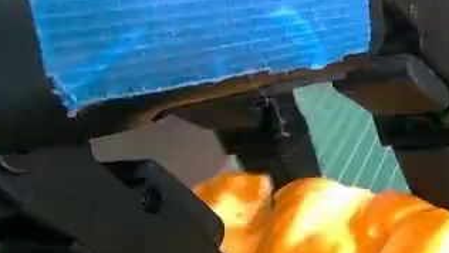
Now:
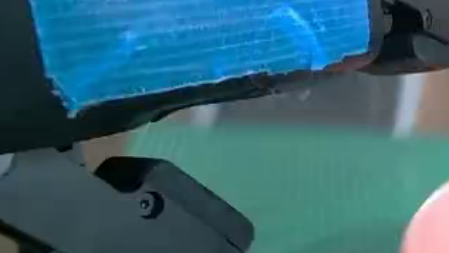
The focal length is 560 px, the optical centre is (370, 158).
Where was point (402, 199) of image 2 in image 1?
out of view
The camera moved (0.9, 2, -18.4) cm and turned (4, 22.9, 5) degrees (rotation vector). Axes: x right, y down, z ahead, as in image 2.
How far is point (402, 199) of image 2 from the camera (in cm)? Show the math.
In image 1: out of view, so can't triangulate
Depth by eye ≈ 48.2 cm
